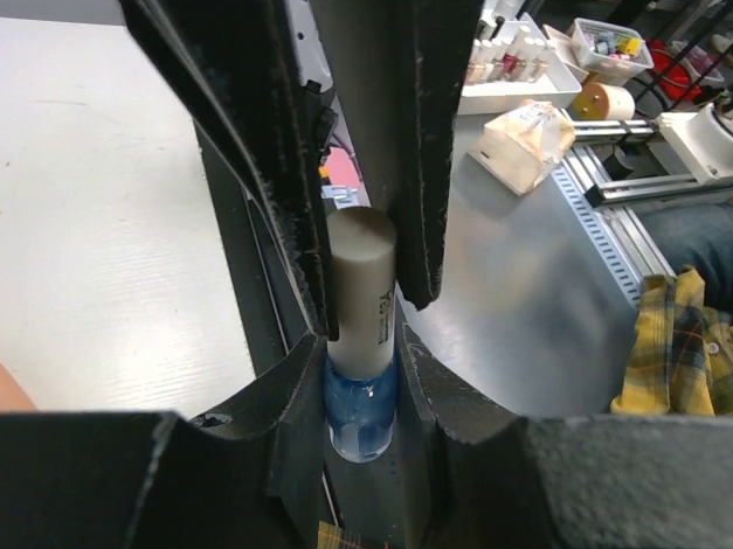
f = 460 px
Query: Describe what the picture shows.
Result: Black gripper fingers hold a small bottle of blue liquid with a pale cap, with a white surface on the left and a grey metal tabletop on the right holding a tray of small bottles and other items, beside a person in a yellow plaid shirt.
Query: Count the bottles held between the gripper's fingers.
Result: There is one bottle held between the fingers.
Query: What distance is the surface at (519,190) from the camera at?
Result: 25 in
Query: dist the point @ (527,132) to the pale grey cap @ (362,275)?
Result: 24 in
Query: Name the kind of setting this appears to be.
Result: A cluttered workshop or lab workspace
Query: I need to know which is nearer the camera, the surface at (382,78) or the point @ (527,132).
Result: the surface at (382,78)
Query: How much distance separates the camera from the pale grey cap @ (362,275)?
Result: 3 in
